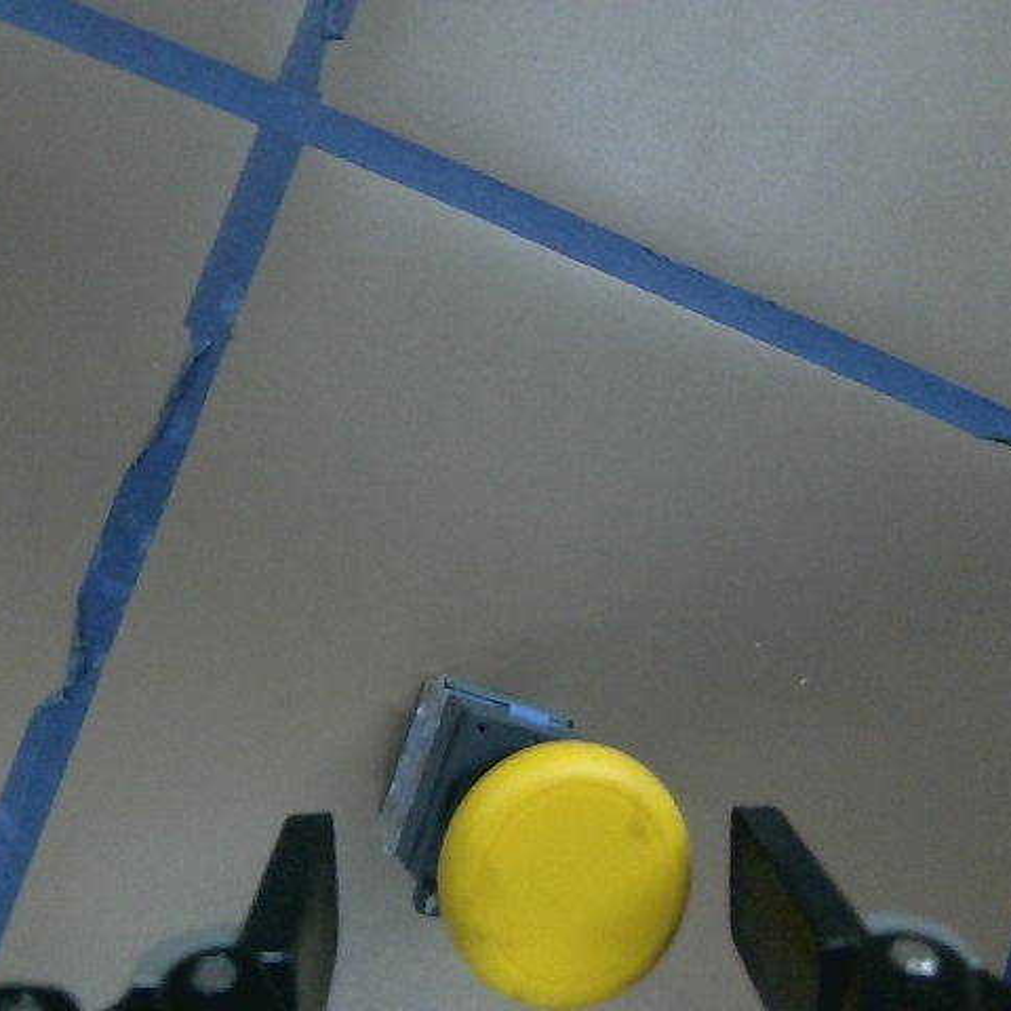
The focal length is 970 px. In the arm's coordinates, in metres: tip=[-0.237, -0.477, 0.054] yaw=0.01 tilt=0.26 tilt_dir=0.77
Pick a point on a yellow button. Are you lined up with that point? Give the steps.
Yellow button: at (563, 870)
Spot straight below the gripper: (531, 865)
Error right in the picture ≈ 0.001 m
Error up in the picture ≈ 0.003 m
Picture right, in the arm's axes = (cos(yaw), sin(yaw)) = (cos(0.01), sin(0.01)) = (1.000, 0.010)
Picture up, in the arm's axes = (-sin(yaw), cos(yaw)) = (-0.010, 1.000)
Move = error right × picture right + error up × picture up = 0.001 × (1.000, 0.010) + 0.003 × (-0.010, 1.000) = (0.001, 0.003) m
New position = tip + move = (-0.237, -0.477) + (0.001, 0.003) = (-0.236, -0.474) m
Distance to move = √(0.001² + 0.003²) = 0.003 m
Lined up (within 0.02 m)? 0.003 < 0.02, so yes
